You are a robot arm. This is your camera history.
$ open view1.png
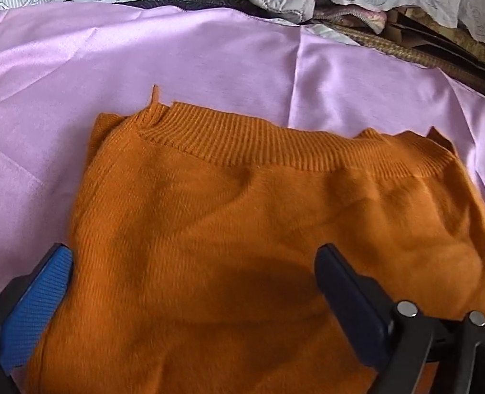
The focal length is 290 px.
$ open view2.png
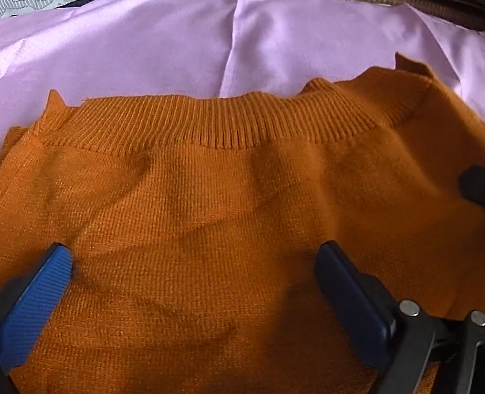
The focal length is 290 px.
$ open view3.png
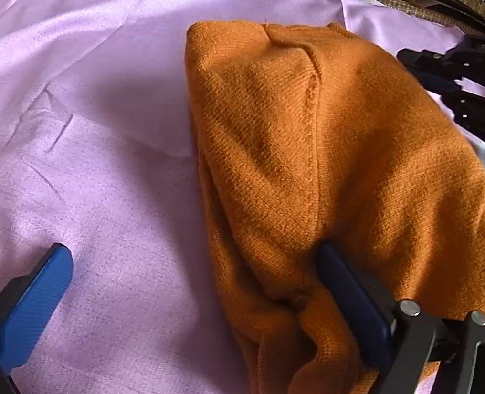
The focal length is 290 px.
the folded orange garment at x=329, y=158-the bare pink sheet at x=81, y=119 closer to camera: The folded orange garment
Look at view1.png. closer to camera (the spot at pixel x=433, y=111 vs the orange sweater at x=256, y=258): The orange sweater at x=256, y=258
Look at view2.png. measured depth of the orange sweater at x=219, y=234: 12.0 cm
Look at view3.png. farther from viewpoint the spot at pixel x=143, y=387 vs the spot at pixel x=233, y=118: The spot at pixel x=233, y=118
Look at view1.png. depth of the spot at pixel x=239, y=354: 10.8 cm
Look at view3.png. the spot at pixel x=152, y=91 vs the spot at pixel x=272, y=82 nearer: The spot at pixel x=272, y=82
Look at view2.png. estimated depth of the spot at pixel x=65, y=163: 13.2 cm
